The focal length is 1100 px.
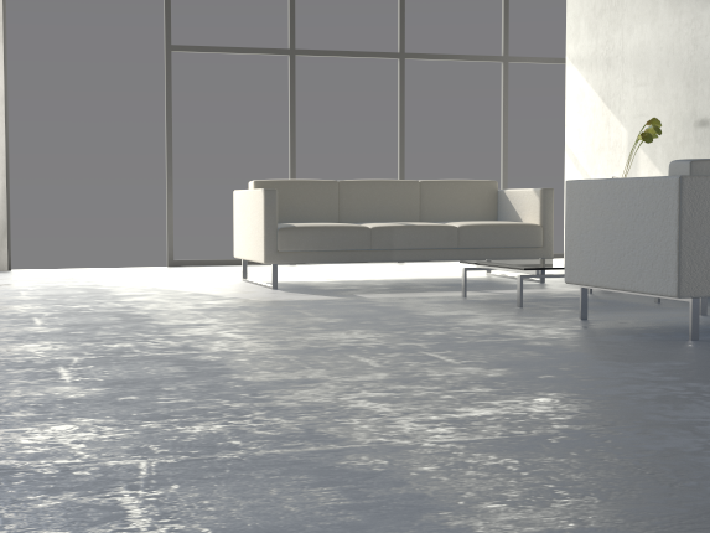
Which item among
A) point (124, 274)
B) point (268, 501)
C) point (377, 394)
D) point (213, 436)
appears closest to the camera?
point (268, 501)

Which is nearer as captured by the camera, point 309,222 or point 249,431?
point 249,431

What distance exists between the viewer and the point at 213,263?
8871 millimetres

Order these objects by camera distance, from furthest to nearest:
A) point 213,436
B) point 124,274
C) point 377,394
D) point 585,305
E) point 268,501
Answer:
point 124,274
point 585,305
point 377,394
point 213,436
point 268,501

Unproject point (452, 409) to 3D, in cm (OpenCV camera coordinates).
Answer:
(24, 35, 268)

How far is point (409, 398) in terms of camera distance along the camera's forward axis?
2.83 meters

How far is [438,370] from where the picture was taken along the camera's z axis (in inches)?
131

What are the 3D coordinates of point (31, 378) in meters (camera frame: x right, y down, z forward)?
(-0.93, 0.32, 3.11)

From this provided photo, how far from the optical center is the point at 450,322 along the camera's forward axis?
15.2 feet

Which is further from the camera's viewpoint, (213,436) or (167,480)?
(213,436)

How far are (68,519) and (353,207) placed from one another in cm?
554

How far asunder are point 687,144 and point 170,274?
11.8 feet

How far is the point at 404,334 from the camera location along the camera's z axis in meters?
4.23

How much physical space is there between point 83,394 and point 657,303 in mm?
3502

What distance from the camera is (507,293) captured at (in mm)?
6171

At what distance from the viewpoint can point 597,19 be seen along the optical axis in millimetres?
8225

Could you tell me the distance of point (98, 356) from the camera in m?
3.58

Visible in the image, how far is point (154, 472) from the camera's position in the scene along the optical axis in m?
2.03

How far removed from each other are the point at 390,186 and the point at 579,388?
4.35 metres

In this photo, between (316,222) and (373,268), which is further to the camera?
(373,268)

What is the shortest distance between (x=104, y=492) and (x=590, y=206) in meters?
3.07

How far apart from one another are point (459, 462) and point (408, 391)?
81 centimetres

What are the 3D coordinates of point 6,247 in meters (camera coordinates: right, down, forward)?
(-2.64, -0.15, 8.17)
